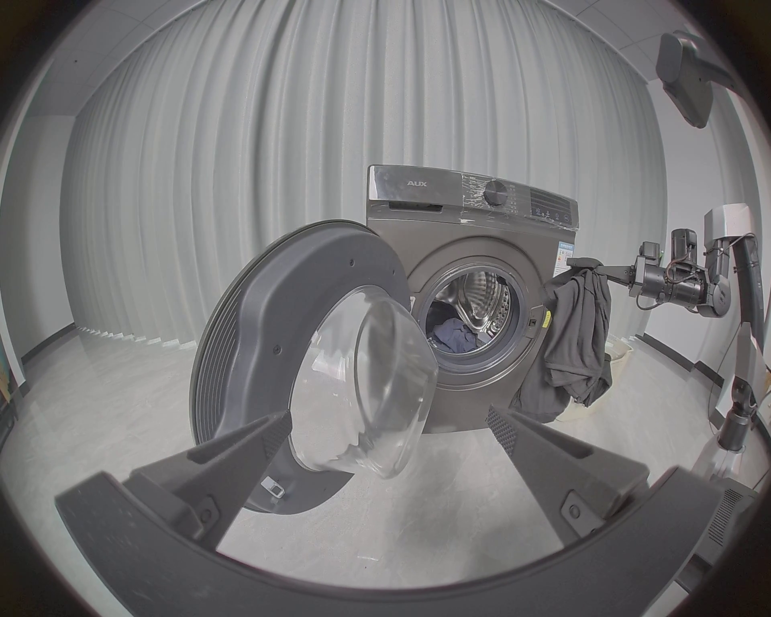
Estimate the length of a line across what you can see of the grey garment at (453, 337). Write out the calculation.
Actual span ≈ 12.1 cm
Edges: (440, 343), (470, 330)
Apparent span = √((470 - 440)² + (343 - 330)²) = 33 px
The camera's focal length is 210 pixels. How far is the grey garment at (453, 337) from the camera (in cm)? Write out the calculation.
Distance from the camera = focal length · actual span / apparent span = 210 · 12.1 / 33 = 77.0 cm
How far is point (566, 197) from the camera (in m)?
0.423
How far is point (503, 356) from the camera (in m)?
0.582
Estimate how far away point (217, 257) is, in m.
0.920
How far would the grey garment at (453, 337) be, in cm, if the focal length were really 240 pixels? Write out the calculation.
Distance from the camera = focal length · actual span / apparent span = 240 · 12.1 / 33 = 88.0 cm
